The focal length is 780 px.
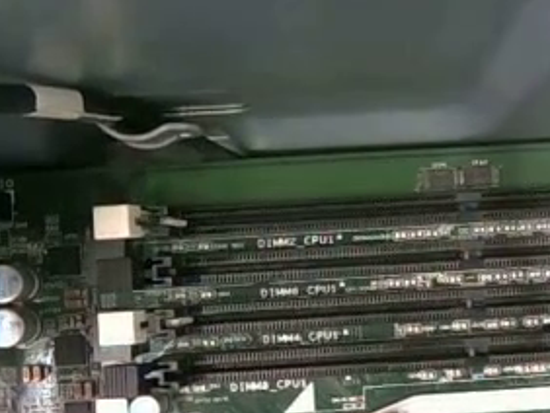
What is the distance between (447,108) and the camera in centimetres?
14.3

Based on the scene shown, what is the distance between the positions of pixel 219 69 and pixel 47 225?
0.235ft

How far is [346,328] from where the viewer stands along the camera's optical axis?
0.17 meters

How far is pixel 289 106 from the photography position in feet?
0.47

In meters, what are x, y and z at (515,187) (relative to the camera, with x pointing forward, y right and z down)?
(0.163, 0.052, -0.004)

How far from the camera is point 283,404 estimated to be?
0.17 m

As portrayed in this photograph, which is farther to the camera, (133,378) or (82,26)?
(133,378)

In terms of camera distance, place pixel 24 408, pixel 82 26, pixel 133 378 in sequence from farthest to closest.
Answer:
pixel 24 408
pixel 133 378
pixel 82 26

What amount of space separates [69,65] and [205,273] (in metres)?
0.06

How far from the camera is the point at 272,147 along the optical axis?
0.17 metres

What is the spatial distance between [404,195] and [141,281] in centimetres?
5.7

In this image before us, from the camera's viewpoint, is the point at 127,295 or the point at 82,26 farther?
the point at 127,295

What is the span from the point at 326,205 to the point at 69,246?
5.6 centimetres

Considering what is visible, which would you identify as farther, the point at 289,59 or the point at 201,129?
the point at 201,129

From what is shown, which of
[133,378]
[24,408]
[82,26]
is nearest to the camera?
[82,26]

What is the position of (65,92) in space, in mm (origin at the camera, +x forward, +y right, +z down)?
(131, -33, -18)

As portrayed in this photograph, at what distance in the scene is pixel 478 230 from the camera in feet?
0.53

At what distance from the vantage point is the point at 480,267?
0.16 m

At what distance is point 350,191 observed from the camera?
16.8cm

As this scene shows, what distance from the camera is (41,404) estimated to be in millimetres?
172

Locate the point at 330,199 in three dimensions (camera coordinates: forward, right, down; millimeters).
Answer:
(168, 12, -1)

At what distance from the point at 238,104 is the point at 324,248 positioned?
0.04 meters
